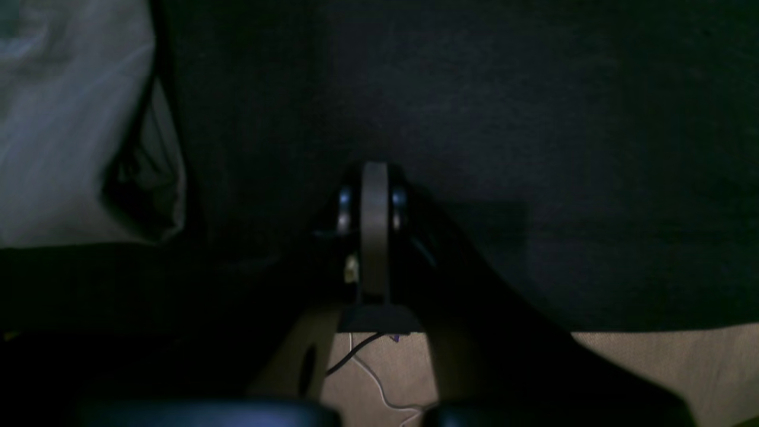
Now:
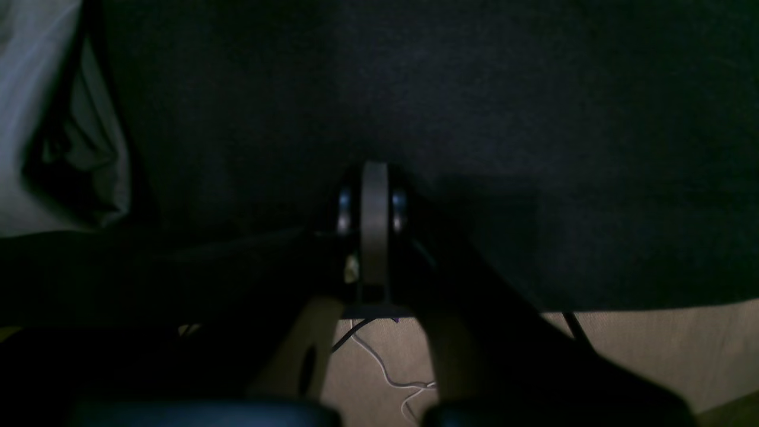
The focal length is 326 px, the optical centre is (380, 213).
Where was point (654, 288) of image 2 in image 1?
[645, 311]
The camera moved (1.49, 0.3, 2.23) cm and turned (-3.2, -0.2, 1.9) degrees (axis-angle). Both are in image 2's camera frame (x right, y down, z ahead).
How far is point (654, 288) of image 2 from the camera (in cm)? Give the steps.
Same point in image 1: (645, 311)
Lens distortion: small
With the camera's turn undone = (645, 311) rotated by (3.2, 0.2, -1.9) degrees = (646, 283)
Shift in x = 646 - 654 = -8 px, too small to triangulate
Depth ≈ 13.0 cm
